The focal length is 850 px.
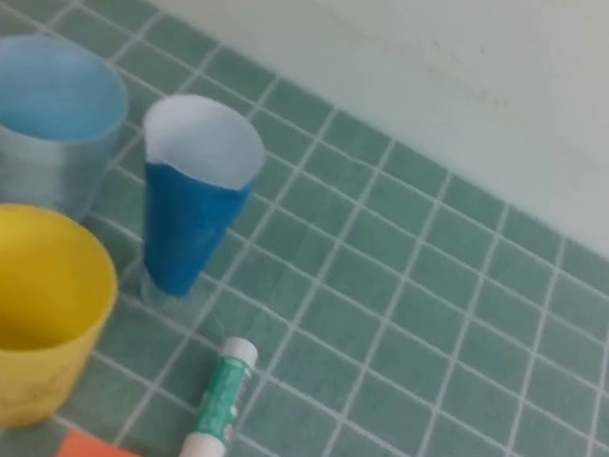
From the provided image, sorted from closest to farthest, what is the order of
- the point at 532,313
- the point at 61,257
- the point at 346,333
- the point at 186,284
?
the point at 61,257 → the point at 186,284 → the point at 346,333 → the point at 532,313

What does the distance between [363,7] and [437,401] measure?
10.63 inches

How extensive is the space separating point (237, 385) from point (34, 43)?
21.3cm

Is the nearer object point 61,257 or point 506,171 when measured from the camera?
point 61,257

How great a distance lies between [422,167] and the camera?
0.626 m

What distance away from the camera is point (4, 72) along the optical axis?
47.4 cm

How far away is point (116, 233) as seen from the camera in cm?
49.6

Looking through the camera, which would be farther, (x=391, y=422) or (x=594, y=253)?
(x=594, y=253)

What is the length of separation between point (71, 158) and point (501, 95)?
300mm

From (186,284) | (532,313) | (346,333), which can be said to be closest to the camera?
(186,284)

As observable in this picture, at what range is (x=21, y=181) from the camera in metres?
0.451

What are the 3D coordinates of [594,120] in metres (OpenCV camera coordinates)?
(0.196, -0.073, 0.572)

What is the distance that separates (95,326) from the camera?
35.9 cm

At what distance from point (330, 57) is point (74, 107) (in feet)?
0.685

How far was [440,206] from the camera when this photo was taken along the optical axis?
60.5 cm

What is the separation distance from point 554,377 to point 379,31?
0.260 metres

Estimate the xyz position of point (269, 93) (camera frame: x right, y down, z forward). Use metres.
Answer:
(-0.025, -0.098, 0.620)

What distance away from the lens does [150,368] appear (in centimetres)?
44.8

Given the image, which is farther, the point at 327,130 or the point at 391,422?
the point at 327,130

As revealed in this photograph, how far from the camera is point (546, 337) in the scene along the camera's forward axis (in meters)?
0.557

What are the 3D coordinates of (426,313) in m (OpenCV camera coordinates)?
(0.077, 0.054, 0.536)

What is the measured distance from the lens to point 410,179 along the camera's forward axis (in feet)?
2.009

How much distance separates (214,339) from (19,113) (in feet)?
0.547
